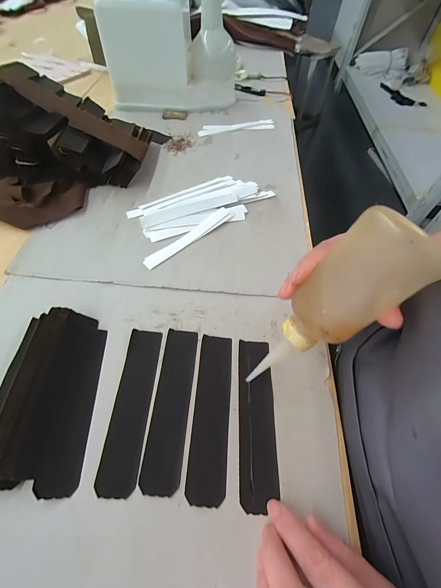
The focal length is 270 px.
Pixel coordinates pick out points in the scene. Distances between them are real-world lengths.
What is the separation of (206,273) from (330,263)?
16.6 cm

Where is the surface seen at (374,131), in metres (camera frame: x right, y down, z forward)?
(1.027, -1.085, 1.825)

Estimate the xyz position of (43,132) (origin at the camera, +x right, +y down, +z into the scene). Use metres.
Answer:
(-0.240, -0.219, 0.371)

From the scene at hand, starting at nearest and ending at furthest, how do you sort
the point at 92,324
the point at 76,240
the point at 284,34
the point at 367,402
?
1. the point at 367,402
2. the point at 92,324
3. the point at 76,240
4. the point at 284,34

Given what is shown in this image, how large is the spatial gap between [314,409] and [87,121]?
49.8 cm

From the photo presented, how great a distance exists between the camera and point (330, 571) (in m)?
0.163

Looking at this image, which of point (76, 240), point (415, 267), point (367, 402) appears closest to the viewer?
point (415, 267)

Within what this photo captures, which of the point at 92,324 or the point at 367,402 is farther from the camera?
the point at 92,324

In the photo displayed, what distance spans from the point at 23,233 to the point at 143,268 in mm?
172

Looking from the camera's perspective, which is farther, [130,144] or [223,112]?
[223,112]

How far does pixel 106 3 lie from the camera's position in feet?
1.456

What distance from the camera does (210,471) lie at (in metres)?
0.225

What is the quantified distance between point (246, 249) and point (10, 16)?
1.166 m

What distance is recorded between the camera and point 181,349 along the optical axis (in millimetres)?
281

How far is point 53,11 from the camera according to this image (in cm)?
94.9

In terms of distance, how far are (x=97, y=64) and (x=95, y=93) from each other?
0.075m

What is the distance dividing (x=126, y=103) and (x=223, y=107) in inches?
7.88

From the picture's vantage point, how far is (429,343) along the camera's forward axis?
17.5cm

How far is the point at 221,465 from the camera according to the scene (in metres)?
0.228

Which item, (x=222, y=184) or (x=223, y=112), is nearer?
(x=222, y=184)

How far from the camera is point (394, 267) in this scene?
180mm

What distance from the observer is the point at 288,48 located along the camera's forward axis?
2.722ft

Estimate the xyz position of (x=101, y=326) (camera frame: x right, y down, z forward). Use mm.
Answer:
(-128, 35, 292)
